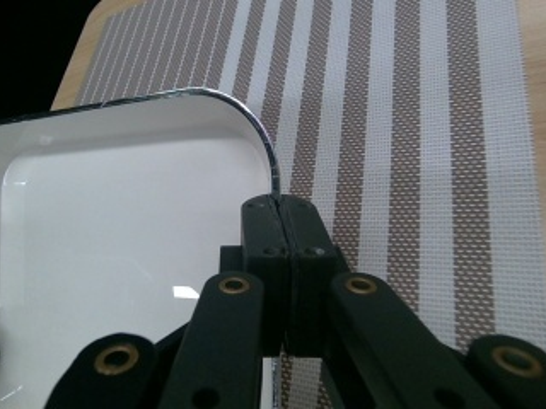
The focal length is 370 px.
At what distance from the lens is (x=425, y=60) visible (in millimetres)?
172

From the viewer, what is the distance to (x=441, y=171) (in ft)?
0.496

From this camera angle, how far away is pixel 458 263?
136 millimetres

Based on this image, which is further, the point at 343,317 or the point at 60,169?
the point at 60,169

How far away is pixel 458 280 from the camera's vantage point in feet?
0.440

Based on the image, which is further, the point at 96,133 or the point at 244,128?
the point at 96,133

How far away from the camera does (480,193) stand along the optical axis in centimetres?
14.2

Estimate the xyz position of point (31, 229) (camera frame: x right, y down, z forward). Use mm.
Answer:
(-112, 11, 163)

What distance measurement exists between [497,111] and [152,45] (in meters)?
0.235

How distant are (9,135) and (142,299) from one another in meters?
0.097

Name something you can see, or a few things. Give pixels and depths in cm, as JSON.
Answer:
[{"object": "tray", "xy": [115, 247], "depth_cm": 15.2}]

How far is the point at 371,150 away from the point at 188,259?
0.092 meters

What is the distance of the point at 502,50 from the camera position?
0.159 m

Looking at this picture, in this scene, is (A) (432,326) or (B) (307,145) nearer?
(A) (432,326)

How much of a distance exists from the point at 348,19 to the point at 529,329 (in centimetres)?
16.5

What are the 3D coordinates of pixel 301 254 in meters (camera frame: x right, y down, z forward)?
(0.006, 0.010, 0.076)

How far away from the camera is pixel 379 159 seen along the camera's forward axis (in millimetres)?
164

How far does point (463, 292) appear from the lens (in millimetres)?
132
